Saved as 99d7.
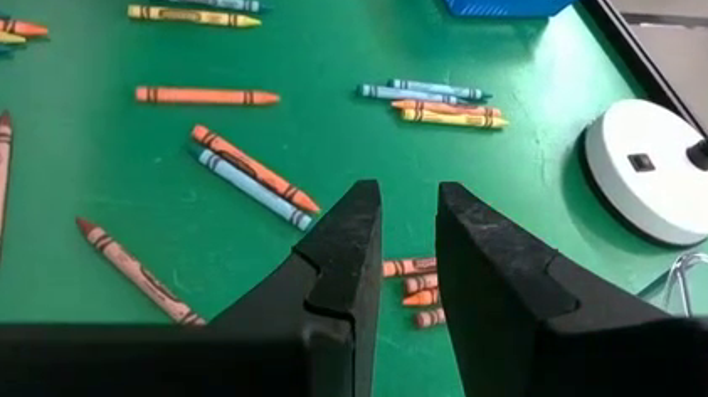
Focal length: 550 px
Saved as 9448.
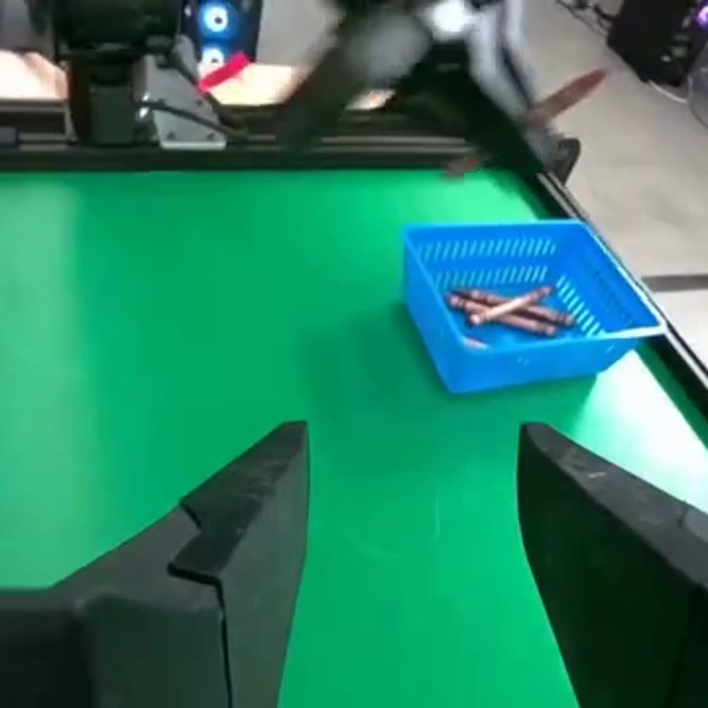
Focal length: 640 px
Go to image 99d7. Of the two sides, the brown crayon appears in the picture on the left.
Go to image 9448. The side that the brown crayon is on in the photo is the right.
